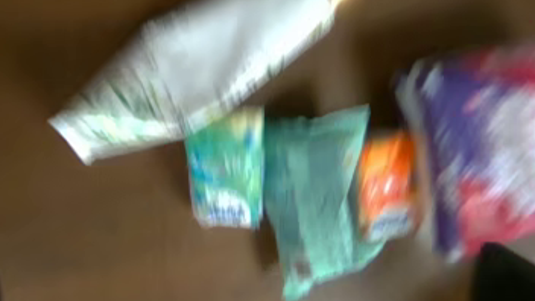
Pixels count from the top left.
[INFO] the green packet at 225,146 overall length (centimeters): 7.1
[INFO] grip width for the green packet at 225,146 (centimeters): 4.8
